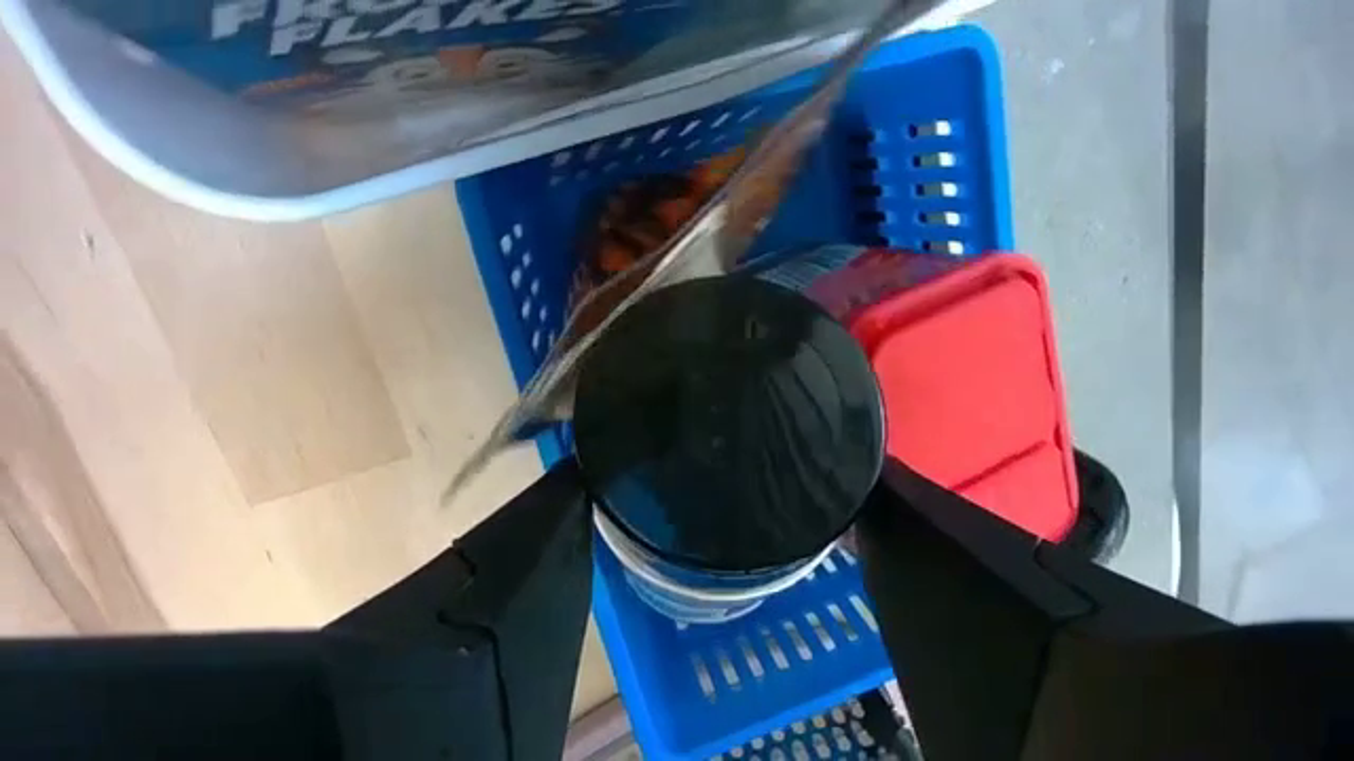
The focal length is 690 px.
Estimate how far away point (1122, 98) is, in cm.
119.6
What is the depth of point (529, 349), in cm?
14.0
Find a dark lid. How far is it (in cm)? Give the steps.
Position in the image: (726, 409)
Endpoints: (576, 441), (879, 410)
Size in the image = sqrt((879 - 576)^2 + (441 - 410)^2) = 305 px
Real size ≈ 4.0 cm
Depth = focal length * real size / size in the image = 690 * 4.0 / 305 = 9.0 cm
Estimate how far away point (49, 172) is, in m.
0.15
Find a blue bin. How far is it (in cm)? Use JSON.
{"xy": [726, 679], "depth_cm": 18.2}
